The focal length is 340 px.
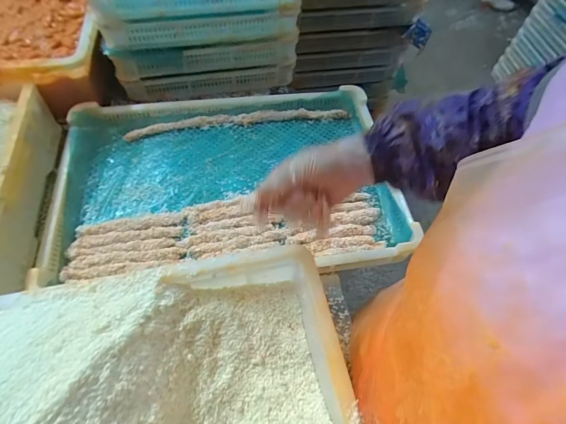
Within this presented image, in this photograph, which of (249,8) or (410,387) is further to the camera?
(249,8)

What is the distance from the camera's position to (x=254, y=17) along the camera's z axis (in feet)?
2.340

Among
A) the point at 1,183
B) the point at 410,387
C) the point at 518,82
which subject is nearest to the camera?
the point at 410,387

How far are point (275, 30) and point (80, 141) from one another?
0.471m

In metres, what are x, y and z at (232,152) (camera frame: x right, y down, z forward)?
(-0.104, -0.122, 0.701)

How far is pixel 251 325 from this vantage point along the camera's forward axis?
46.4 cm

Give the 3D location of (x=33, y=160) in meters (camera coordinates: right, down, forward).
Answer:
(-0.465, -0.097, 0.631)

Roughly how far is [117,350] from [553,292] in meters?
0.376

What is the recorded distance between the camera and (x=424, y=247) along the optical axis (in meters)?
0.287

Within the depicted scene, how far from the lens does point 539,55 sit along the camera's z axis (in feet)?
6.856

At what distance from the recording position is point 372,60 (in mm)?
1004

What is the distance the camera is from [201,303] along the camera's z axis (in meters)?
0.456

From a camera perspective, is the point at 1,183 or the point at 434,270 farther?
the point at 1,183

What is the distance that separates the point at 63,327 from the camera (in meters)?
0.378

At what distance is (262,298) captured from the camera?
19.37 inches

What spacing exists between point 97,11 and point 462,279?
31.62 inches

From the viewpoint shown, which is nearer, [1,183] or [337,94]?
[1,183]

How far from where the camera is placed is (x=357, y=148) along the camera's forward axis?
1.261 feet

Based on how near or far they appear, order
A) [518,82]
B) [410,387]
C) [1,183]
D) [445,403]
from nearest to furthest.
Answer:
[445,403] < [410,387] < [518,82] < [1,183]

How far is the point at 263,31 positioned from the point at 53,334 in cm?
67.3

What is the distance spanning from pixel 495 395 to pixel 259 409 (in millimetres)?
310

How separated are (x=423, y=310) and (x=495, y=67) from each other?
2587 mm

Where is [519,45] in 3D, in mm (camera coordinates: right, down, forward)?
(1465, -1034, 2105)
